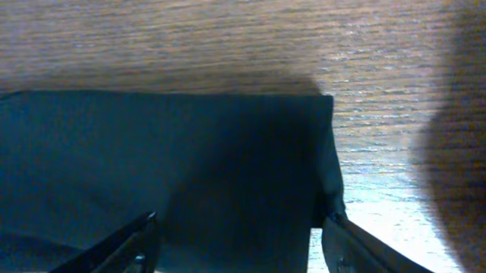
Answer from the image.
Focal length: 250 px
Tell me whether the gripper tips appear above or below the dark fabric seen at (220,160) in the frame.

below

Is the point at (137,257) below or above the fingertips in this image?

below

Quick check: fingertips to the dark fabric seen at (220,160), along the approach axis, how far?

about 0.018 m

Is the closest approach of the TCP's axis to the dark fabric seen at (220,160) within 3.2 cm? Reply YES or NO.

YES

